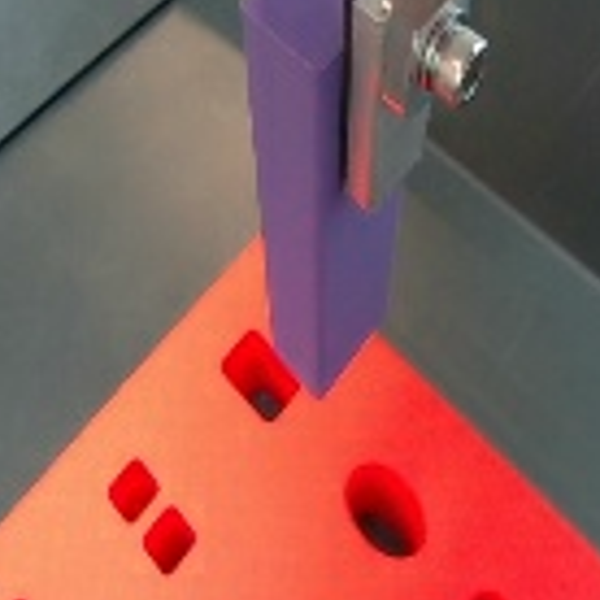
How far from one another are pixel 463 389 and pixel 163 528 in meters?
0.168

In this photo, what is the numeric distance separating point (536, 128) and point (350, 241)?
262 millimetres

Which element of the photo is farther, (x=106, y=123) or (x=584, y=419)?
(x=106, y=123)

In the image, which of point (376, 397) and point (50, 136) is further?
point (50, 136)

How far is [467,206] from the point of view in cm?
42.1

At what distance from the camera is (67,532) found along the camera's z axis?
29.7cm

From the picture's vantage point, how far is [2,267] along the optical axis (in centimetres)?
41.7

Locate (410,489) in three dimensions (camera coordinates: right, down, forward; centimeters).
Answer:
(4.8, 6.2, 29.9)

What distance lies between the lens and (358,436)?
0.310 metres

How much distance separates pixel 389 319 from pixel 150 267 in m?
0.146

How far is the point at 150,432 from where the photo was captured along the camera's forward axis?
31.5cm

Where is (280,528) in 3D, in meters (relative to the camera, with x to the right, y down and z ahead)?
(-0.008, 0.073, 0.294)

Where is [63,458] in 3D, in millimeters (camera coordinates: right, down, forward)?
(-108, 54, 311)

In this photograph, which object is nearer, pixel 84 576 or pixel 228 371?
pixel 84 576

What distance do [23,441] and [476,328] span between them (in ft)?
0.836

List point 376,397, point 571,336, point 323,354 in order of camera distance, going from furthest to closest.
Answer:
point 571,336 → point 376,397 → point 323,354

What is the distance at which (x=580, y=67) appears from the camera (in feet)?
1.170

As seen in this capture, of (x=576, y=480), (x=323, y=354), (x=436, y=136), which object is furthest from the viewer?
(x=436, y=136)

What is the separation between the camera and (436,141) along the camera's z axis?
0.440 meters

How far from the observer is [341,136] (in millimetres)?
136

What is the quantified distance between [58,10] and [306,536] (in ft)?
1.107

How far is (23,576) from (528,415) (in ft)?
0.832

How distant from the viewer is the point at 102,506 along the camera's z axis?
301mm
